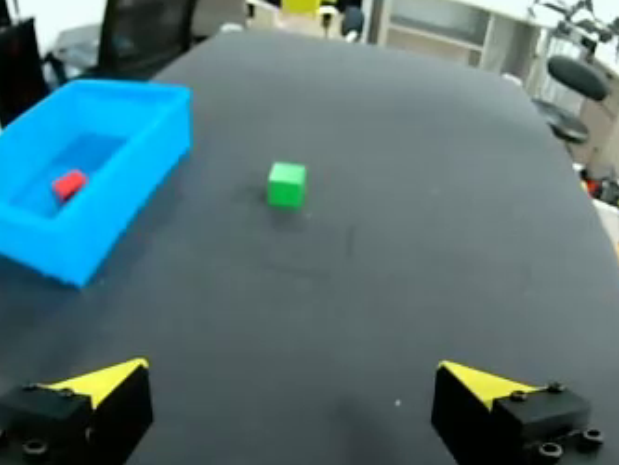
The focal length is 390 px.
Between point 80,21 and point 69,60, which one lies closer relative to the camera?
point 69,60

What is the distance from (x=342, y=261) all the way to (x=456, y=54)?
2.798 metres

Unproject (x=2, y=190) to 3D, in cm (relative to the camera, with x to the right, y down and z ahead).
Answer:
(-31.0, -4.1, 30.8)

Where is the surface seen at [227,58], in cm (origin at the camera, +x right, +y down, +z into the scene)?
(-14.9, -32.0, 66.2)

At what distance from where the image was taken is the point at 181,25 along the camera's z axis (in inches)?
49.90

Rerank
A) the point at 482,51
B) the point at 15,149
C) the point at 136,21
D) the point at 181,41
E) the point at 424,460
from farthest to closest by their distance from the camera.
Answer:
1. the point at 482,51
2. the point at 181,41
3. the point at 136,21
4. the point at 15,149
5. the point at 424,460

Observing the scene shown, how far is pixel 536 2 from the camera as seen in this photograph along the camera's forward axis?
73.95 inches

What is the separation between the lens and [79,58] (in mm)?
1380

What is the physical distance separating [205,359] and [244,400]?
39 mm

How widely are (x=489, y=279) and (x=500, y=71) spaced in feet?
9.524

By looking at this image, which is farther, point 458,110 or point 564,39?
point 564,39

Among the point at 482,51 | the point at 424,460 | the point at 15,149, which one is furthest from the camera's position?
the point at 482,51

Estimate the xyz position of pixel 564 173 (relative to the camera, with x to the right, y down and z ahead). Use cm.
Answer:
(37.9, -8.4, 49.0)

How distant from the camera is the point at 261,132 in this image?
46.4cm

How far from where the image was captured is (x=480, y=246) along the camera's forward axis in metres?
0.353

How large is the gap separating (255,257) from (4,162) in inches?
10.98

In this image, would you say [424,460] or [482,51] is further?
[482,51]

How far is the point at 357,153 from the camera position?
0.452 metres

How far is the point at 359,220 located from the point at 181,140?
205 mm

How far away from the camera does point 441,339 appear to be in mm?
273

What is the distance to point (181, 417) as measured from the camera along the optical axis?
209 millimetres

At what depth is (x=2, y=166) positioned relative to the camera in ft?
0.994

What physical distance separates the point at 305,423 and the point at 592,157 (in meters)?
2.259
